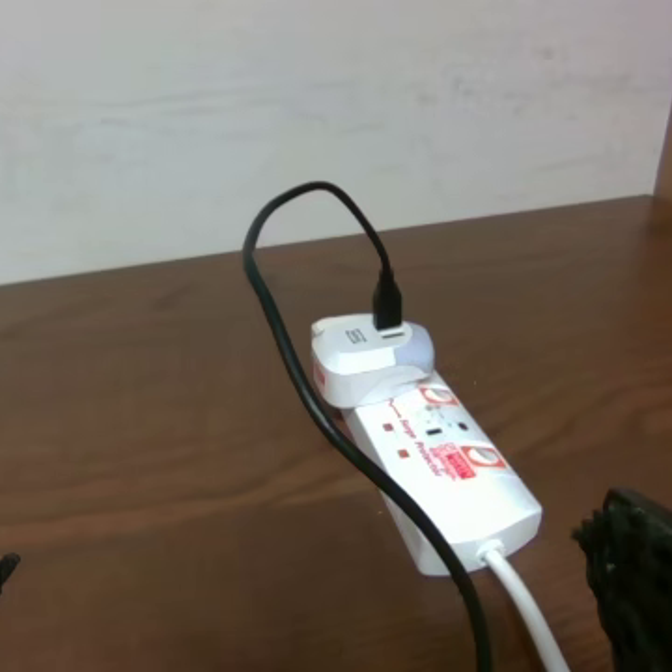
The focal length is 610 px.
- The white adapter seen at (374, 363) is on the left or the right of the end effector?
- right
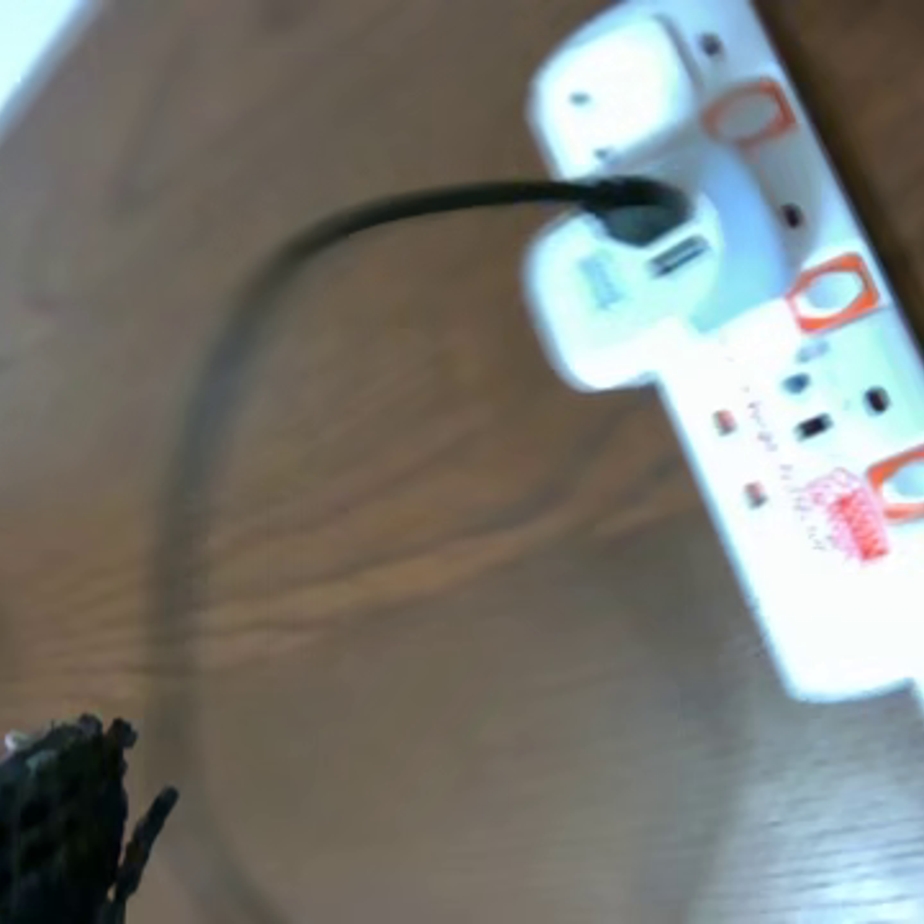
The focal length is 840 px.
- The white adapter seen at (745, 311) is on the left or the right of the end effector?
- right
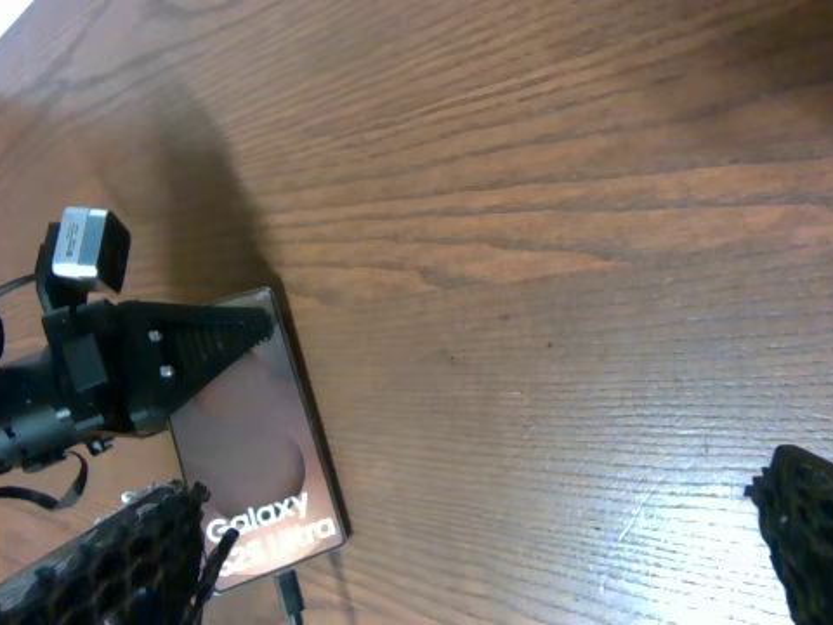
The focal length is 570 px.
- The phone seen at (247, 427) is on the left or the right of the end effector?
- left
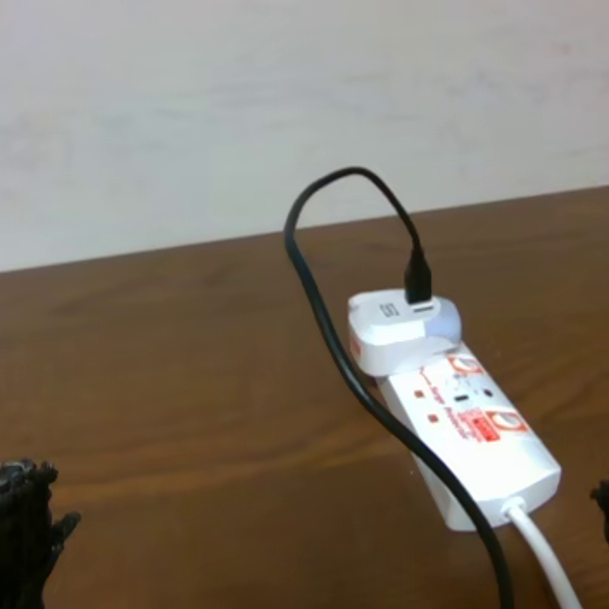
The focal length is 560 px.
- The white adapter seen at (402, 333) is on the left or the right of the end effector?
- right
